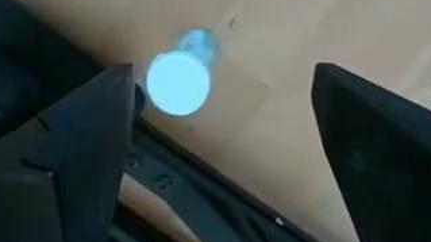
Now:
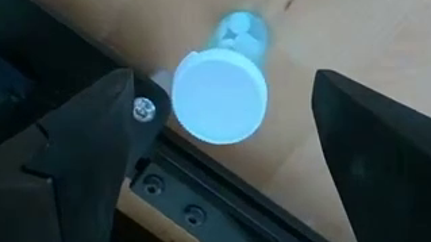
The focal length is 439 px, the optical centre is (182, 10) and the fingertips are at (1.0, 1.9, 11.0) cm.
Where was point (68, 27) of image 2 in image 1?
[68, 40]
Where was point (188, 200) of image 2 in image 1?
[158, 171]
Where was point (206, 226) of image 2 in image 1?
[171, 190]
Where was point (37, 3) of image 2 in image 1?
[45, 23]
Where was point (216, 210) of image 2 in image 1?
[180, 178]
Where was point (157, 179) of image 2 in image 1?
[136, 156]
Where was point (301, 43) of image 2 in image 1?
[242, 52]
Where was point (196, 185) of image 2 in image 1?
[163, 159]
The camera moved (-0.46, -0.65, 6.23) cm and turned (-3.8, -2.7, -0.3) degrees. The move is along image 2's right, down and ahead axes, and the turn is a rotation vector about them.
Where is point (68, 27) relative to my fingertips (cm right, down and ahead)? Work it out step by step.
In image 1: (68, 40)
Lens distortion: small
Corrected for the turn = (68, 40) rotated by (3.8, 2.7, 0.3) degrees = (90, 10)
Shift in x = 90 - 68 = 22 px
Pixels from centre = 90 - 182 = -92 px
Depth = (focal length * move right - pixels from centre * move ahead) / shift = (439 * (-0.46) - (-92) * 6.23) / 22 = (-201.94 - (-573.16)) / 22 = 371.22 / 22 = 16.9 cm
Right of the camera = (x - centre x) * depth / focal length = (68 - 182) * 16.9 / 439 = -4.4 cm
Down from the camera = (y - centre y) * depth / focal length = (27 - 10) * 16.9 / 439 = 0.7 cm
From the fingertips = (right, down, depth) - fingertips = (-4.4, 0.7, 16.9) - (1.0, 1.9, 11.0) = (-5.4, -1.2, 5.9) cm
Would closing now pinch that exact spot? no
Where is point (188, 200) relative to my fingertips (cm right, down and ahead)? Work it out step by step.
In image 1: (158, 171)
Lens distortion: small
Corrected for the turn = (158, 171) rotated by (3.8, 2.7, 0.3) degrees = (178, 138)
Shift in y = 138 - 200 = -62 px
Pixels from centre = 138 - 10 = 128 px
Depth = (focal length * move down - pixels from centre * move ahead) / shift = (439 * (-0.65) - 128 * 6.23) / (-62) = (-285.35 - 797.44) / (-62) = -1082.79 / (-62) = 17.5 cm
Right of the camera = (x - centre x) * depth / focal length = (188 - 182) * 17.5 / 439 = 0.2 cm
Down from the camera = (y - centre y) * depth / focal length = (200 - 10) * 17.5 / 439 = 7.6 cm
From the fingertips = (right, down, depth) - fingertips = (0.2, 7.6, 17.5) - (1.0, 1.9, 11.0) = (-0.8, 5.7, 6.5) cm
Would closing now pinch that exact spot? no
